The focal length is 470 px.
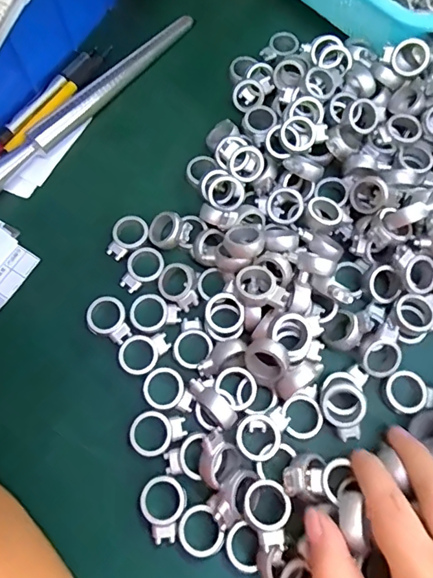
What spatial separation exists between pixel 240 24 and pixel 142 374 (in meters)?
0.31

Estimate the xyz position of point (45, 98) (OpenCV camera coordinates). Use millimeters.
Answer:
(-141, -157, 372)

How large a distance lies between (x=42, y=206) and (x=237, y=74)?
19.5cm

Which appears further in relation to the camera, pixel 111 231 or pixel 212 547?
pixel 111 231

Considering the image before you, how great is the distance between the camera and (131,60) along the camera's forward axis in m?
0.38

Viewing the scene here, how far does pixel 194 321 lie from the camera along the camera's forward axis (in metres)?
0.32

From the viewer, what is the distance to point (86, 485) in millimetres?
285

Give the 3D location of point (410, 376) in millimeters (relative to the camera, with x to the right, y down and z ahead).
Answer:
(123, 54, 308)

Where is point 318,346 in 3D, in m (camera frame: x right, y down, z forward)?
(0.064, 0.036, 0.306)

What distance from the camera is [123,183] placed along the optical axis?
35.1cm

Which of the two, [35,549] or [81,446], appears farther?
[81,446]

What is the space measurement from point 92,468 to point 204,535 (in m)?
0.07

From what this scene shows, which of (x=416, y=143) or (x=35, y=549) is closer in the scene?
(x=35, y=549)

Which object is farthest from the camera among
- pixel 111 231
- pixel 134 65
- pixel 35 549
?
pixel 134 65

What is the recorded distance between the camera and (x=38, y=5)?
31.3 cm

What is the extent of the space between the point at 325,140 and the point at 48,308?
230 mm

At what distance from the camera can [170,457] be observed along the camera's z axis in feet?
0.96

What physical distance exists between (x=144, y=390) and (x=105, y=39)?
0.30m

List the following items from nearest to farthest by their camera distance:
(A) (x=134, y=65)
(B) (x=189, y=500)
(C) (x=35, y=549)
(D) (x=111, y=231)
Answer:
(C) (x=35, y=549), (B) (x=189, y=500), (D) (x=111, y=231), (A) (x=134, y=65)

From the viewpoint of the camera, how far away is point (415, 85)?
14.01 inches

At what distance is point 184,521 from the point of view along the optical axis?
0.28 meters

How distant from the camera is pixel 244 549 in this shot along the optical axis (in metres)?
0.28

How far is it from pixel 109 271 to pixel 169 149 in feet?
0.36
